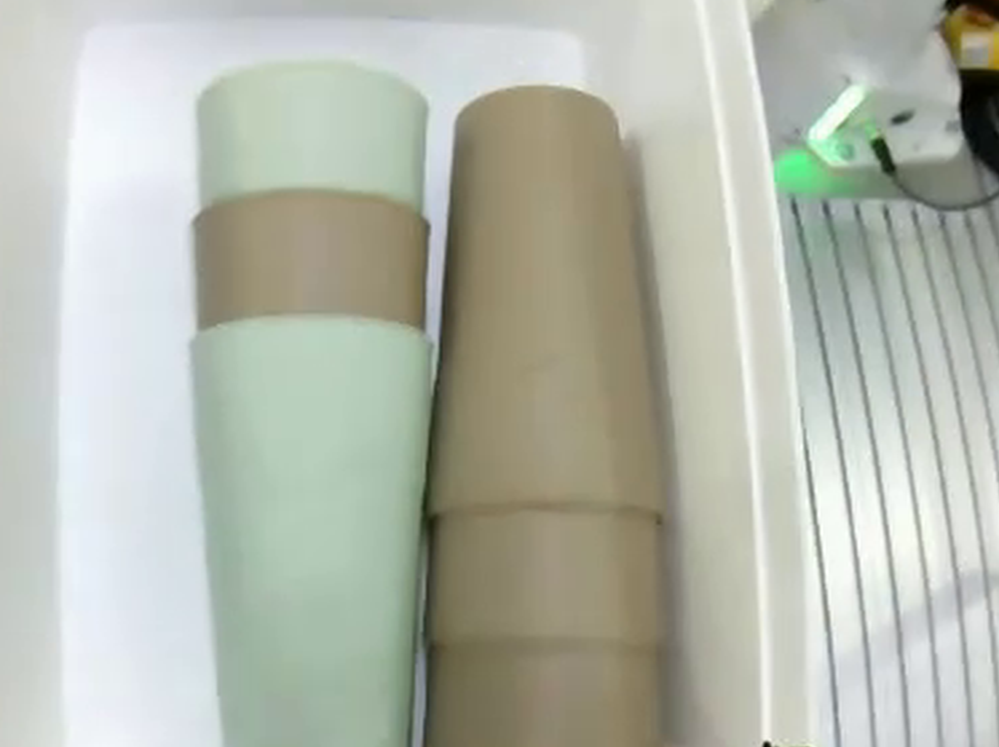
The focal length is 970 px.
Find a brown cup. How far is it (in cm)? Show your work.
Pixel: (528, 721)
Edges: (427, 718), (662, 718)
Size in pixels = 662 - 427 = 235 px
True size ~ 7.2 cm
Distance from the camera = focal length * true size / size in pixels = 970 * 7.2 / 235 = 29.7 cm
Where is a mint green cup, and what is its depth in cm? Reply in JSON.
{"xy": [285, 127], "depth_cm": 27.7}
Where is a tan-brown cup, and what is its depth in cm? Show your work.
Pixel: (277, 253)
Edges: (196, 259), (424, 259)
Size in pixels = 424 - 196 = 228 px
True size ~ 7.0 cm
Distance from the camera = focal length * true size / size in pixels = 970 * 7.0 / 228 = 29.8 cm
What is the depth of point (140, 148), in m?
0.34
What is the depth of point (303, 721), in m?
0.28
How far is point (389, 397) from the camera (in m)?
0.29
